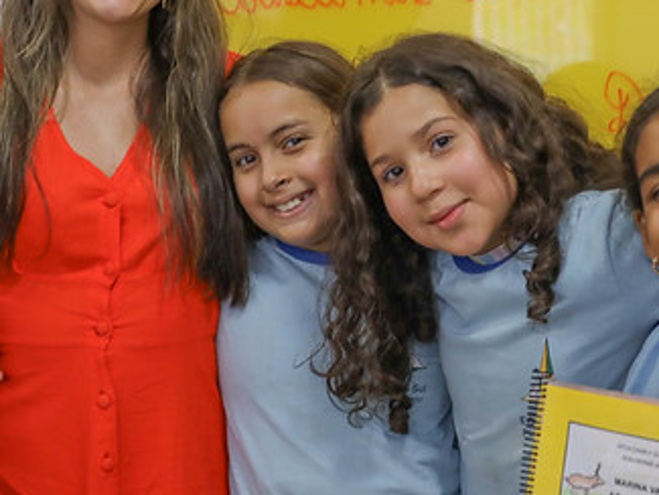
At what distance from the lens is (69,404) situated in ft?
4.68

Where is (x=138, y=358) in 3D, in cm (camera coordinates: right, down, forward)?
(-25, 14, 143)

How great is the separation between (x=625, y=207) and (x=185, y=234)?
568 millimetres

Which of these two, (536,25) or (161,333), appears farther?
(536,25)

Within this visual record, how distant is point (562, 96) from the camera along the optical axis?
5.79 ft

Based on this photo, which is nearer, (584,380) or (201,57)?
(584,380)

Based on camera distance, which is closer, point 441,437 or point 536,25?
point 441,437

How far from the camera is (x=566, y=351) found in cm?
129

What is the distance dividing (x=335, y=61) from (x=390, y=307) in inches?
14.3

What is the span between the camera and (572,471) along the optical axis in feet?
3.70

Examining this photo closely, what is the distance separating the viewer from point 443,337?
1.39 metres

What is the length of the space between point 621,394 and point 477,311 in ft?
0.88

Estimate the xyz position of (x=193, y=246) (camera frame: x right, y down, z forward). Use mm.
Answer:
(-179, -1, 1453)

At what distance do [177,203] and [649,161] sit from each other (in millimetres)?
630

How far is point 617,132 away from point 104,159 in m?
0.82

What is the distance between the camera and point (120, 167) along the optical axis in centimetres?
147

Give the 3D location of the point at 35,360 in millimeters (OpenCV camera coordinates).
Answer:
(-382, 147, 1435)

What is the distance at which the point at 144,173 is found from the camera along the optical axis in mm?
1466

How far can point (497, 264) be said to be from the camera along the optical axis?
1330 mm

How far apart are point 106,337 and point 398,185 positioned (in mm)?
433

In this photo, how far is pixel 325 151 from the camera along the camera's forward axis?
144 cm
